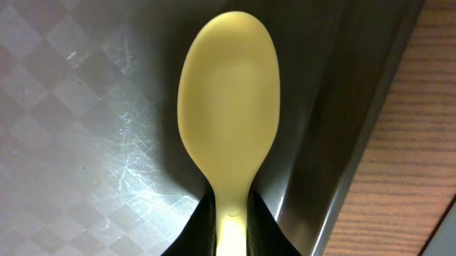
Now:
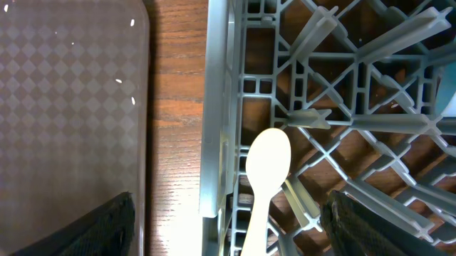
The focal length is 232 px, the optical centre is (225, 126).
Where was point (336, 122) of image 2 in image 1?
out of view
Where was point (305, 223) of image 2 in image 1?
out of view
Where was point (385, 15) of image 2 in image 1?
out of view
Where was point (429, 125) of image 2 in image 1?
out of view
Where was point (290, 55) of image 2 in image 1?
out of view
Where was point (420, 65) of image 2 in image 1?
out of view
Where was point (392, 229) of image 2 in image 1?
on the gripper
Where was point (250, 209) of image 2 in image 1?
out of view
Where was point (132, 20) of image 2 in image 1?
out of view
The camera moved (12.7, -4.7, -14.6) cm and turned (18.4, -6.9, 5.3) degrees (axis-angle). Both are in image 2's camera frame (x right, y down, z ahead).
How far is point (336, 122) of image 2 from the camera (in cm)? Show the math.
In image 1: out of view, so can't triangulate
Depth by eye ~ 18.7 cm
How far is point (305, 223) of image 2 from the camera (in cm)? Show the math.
In image 1: out of view, so can't triangulate
Depth by eye ~ 12.0 cm
